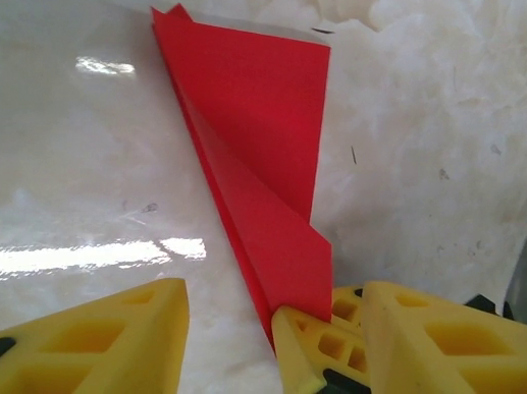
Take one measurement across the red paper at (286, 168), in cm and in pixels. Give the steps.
True size ~ 11.9 cm
Endpoints: (238, 30), (330, 295)
Size in the image = sqrt((330 - 238)**2 + (295 - 30)**2) = 281 px
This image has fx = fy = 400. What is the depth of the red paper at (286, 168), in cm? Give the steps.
Distance = focal length * true size / size in the image = 400 * 11.9 / 281 = 16.9 cm
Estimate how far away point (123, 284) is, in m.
0.159
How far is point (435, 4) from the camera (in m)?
0.209
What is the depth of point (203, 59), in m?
0.148
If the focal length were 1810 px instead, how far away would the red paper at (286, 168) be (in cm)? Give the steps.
Distance = focal length * true size / size in the image = 1810 * 11.9 / 281 = 76.7 cm
